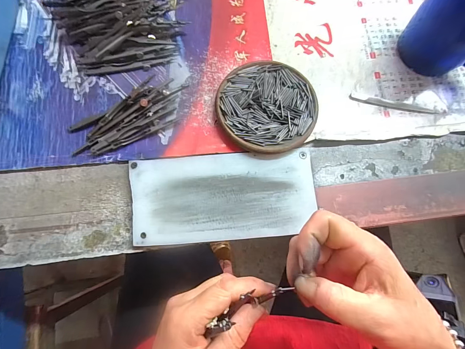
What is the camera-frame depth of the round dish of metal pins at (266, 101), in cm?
30.5
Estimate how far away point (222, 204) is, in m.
0.280
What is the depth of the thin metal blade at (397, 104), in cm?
31.9
